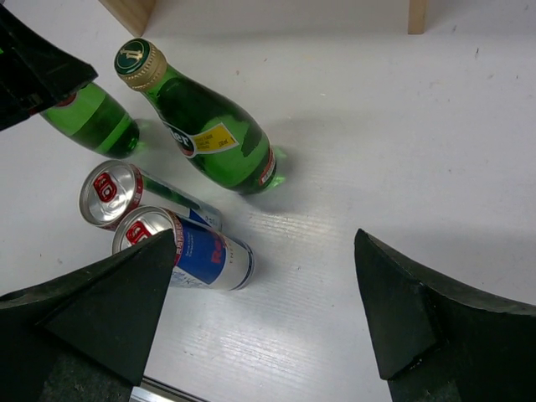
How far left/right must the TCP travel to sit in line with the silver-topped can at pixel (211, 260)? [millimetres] Probably 43 millimeters to the left.
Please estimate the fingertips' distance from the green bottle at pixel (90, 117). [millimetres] About 294 millimeters straight-line.
